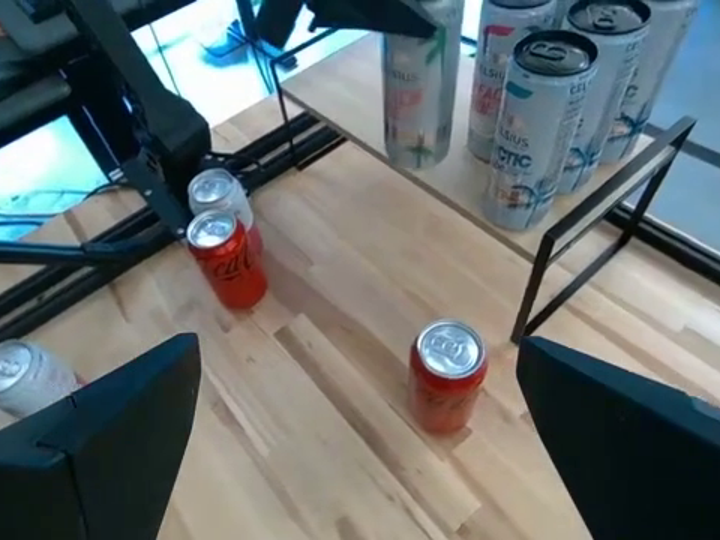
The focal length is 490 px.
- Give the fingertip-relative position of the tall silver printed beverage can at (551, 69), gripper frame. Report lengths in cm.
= right 13.6, up 6.7 and forward 24.5
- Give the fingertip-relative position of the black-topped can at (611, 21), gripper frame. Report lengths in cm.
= right 18.9, up 10.0 and forward 28.2
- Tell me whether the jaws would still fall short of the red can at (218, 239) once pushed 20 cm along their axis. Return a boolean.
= True
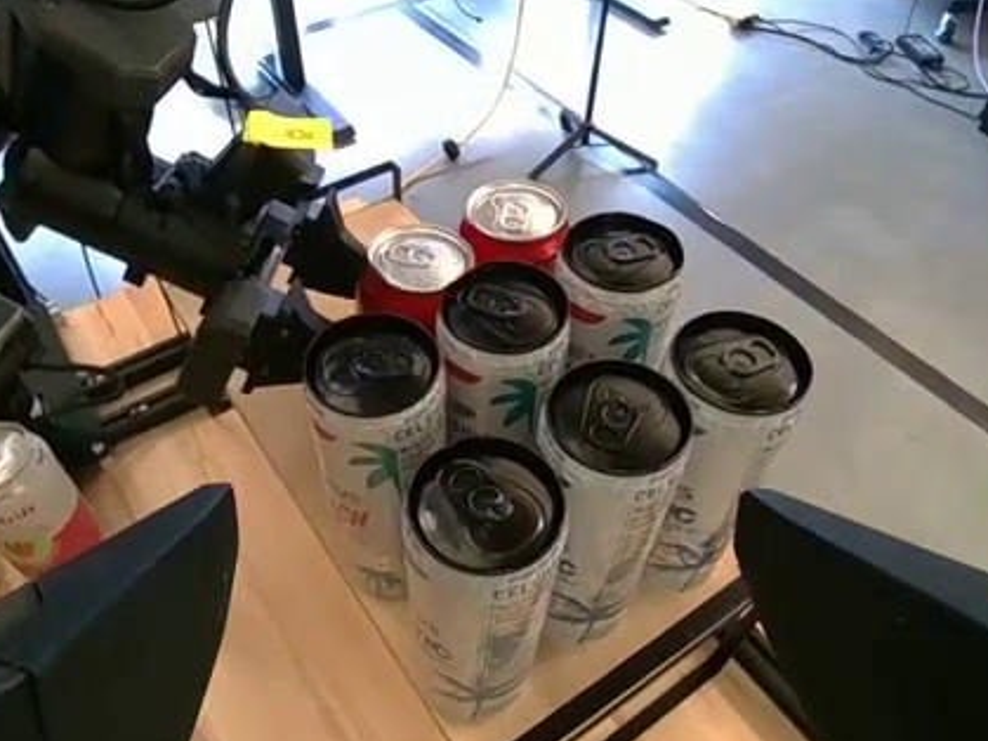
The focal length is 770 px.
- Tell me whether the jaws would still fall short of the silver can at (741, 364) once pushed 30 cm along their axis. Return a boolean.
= False
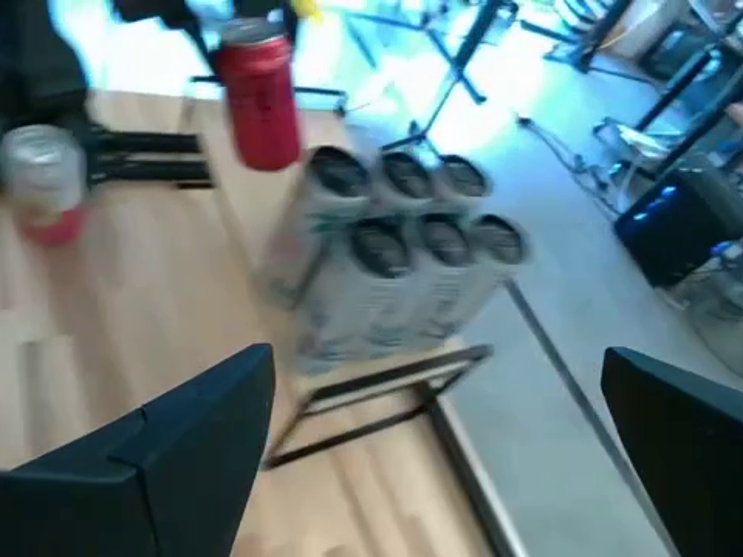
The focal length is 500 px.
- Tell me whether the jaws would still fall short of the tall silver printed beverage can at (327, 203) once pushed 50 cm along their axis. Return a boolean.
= False
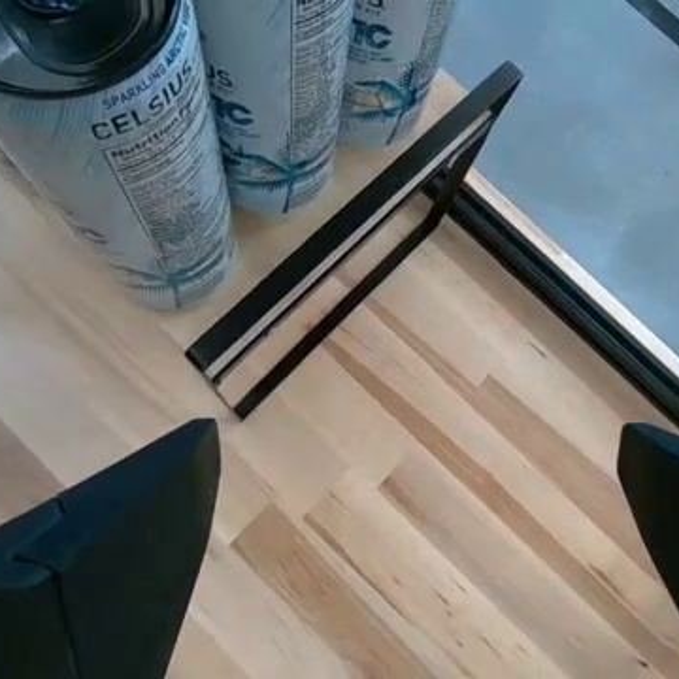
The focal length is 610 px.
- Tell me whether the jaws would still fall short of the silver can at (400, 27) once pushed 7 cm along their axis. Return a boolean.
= True
